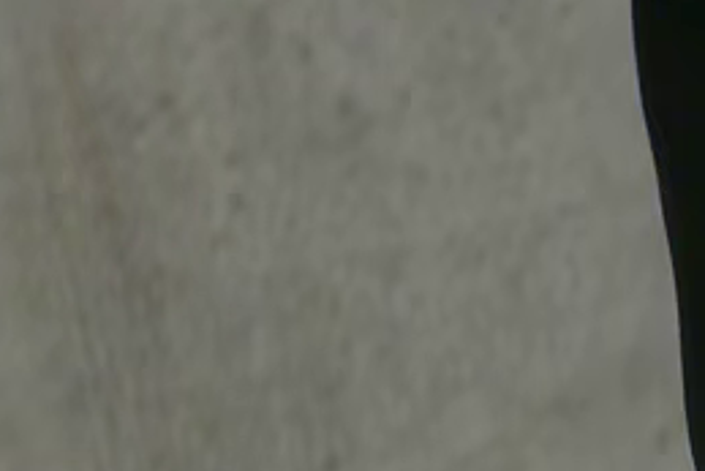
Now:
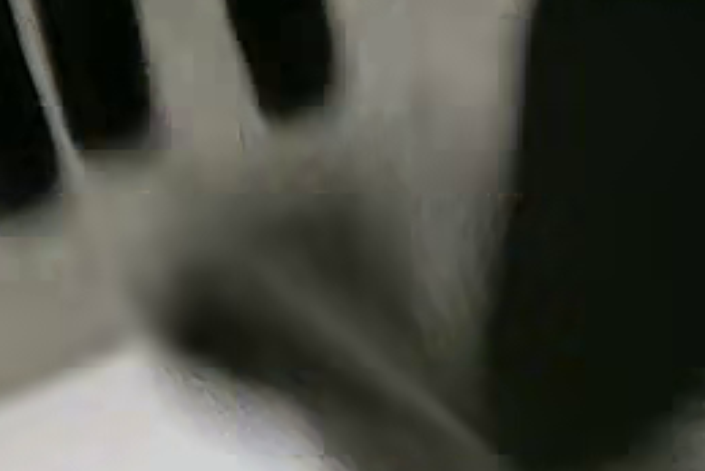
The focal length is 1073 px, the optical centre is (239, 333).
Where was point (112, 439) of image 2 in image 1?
out of view
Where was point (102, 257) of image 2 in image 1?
out of view
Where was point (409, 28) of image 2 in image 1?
out of view
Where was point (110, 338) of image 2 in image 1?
out of view
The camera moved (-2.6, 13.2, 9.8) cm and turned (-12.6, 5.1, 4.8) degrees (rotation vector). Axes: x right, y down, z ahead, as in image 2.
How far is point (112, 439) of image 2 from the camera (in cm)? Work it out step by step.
In image 1: out of view, so can't triangulate
Estimated depth ≈ 51.1 cm
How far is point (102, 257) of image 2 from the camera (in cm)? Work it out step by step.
In image 1: out of view, so can't triangulate
Estimated depth ≈ 60.9 cm
